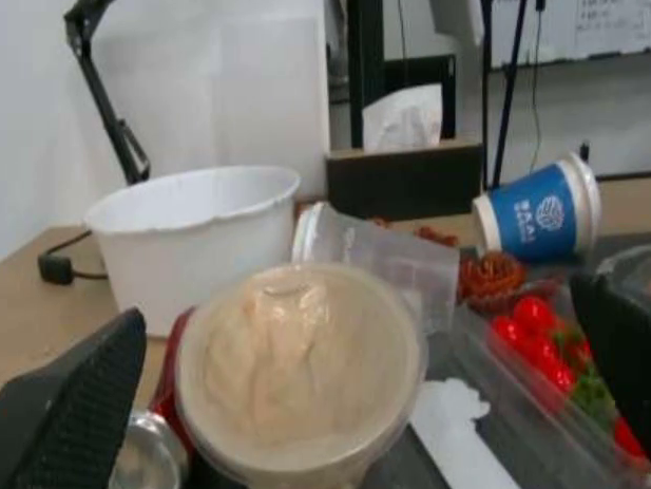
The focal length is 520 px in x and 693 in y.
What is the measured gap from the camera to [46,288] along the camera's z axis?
0.630 m

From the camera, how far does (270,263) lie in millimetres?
493

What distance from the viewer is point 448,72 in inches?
108.44

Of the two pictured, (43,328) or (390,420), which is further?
(43,328)

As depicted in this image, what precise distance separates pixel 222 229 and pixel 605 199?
586 mm

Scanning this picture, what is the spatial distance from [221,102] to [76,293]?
333mm

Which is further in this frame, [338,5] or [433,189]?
[338,5]

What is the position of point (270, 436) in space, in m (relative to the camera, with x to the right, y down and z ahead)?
(-0.030, 0.080, 0.282)

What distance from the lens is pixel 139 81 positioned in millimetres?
823

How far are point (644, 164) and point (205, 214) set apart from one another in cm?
305.7

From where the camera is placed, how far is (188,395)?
0.881ft

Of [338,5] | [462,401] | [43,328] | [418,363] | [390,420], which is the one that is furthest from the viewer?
[338,5]

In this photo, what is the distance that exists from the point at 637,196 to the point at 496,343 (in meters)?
0.513

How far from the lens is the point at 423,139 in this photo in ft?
2.550

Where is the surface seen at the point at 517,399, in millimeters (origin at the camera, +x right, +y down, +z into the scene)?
(125, 76, 336)

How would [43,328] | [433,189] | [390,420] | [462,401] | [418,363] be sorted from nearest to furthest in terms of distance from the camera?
[390,420]
[418,363]
[462,401]
[43,328]
[433,189]

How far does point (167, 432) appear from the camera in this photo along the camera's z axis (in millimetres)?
277

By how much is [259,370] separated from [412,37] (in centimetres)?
256.8

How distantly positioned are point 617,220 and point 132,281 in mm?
593

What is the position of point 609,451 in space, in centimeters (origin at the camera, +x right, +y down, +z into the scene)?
(15.8, 8.6, 28.6)

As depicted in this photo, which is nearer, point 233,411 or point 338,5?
point 233,411

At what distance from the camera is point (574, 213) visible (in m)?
0.544

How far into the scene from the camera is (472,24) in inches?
50.33
